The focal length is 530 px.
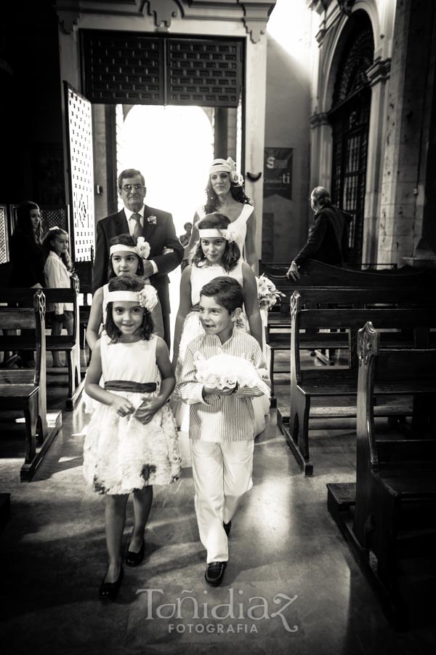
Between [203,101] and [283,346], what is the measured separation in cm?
420

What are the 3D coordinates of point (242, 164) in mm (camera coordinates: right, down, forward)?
(358, -2399, 7730)

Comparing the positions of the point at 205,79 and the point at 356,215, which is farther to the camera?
the point at 356,215

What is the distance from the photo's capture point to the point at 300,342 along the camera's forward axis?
5145mm

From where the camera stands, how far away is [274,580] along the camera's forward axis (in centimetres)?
252

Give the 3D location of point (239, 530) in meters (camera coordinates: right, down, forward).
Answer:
(0.12, 1.14, 2.95)

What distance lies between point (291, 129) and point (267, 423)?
1137 centimetres

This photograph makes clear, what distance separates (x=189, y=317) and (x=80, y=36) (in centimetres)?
552

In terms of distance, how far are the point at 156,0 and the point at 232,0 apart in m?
1.03

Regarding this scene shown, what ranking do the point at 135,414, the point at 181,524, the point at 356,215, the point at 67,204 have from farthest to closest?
the point at 356,215, the point at 67,204, the point at 181,524, the point at 135,414

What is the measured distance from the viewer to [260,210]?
25.2 ft

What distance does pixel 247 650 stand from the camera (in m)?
2.08

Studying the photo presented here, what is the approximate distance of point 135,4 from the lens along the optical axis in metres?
7.14

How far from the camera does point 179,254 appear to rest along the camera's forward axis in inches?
156

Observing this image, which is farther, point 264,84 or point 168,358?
point 264,84

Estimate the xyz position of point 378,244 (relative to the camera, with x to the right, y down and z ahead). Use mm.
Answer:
(2838, -1461, 9312)

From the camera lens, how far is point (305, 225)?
1441 centimetres

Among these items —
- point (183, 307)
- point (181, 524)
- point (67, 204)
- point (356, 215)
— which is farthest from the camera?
point (356, 215)

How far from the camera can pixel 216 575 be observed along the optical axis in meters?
2.46

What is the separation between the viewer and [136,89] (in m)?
7.45

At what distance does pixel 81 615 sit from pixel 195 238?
2.79m

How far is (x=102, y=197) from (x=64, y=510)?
1118cm

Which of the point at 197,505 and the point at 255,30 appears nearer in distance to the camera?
the point at 197,505
